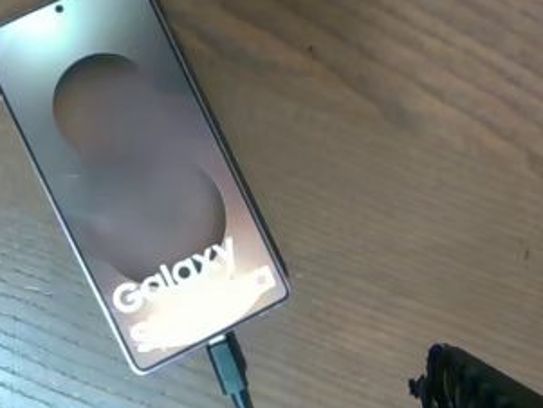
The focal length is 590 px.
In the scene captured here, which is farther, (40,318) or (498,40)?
(498,40)

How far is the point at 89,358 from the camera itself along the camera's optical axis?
0.834 feet

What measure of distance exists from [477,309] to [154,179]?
0.17 meters

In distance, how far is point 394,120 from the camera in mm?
294

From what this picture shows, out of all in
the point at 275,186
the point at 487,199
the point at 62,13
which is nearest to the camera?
the point at 62,13

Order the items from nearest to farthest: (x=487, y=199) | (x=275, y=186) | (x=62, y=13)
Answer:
1. (x=62, y=13)
2. (x=275, y=186)
3. (x=487, y=199)

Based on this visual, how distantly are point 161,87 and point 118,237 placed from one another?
0.07 meters

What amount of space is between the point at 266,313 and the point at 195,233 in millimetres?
52

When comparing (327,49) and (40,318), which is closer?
(40,318)

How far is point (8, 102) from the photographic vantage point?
23.3 centimetres

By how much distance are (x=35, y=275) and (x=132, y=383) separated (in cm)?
6.5

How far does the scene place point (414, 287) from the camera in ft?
0.98

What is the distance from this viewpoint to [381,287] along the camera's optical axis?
0.29m

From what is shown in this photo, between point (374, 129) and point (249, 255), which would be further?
point (374, 129)

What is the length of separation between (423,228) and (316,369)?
8.5cm

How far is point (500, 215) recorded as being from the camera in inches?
12.27

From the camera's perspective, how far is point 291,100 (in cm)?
27.9

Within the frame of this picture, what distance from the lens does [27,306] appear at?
0.25 meters

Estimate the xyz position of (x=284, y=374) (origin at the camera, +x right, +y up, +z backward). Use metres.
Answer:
(0.005, -0.079, -0.281)

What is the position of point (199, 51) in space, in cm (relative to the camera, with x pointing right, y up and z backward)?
(-3.3, 7.0, -26.5)

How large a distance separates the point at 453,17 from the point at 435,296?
13.7cm

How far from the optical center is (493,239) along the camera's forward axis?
1.020ft

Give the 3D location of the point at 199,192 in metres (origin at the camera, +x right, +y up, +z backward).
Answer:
(-0.032, 0.005, -0.257)
